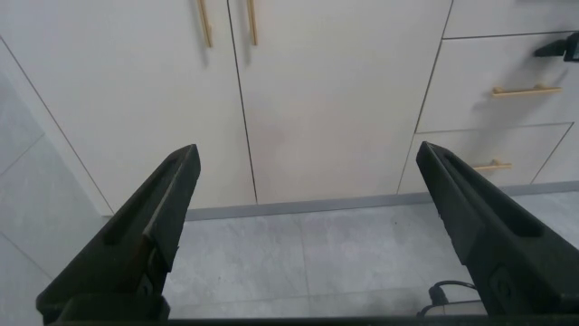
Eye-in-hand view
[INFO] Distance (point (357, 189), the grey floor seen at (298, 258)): 252 mm
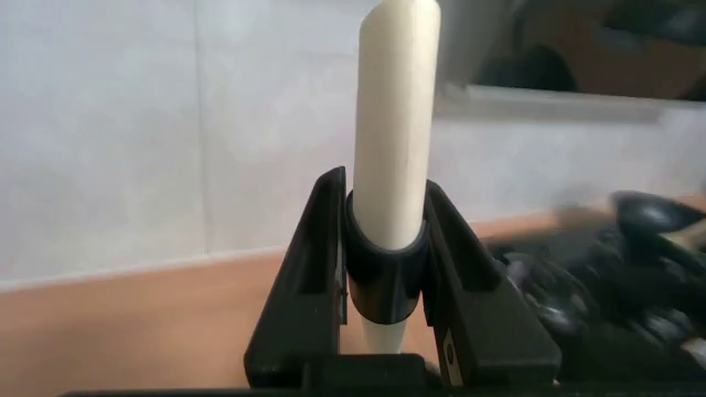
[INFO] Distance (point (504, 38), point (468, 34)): 65 mm
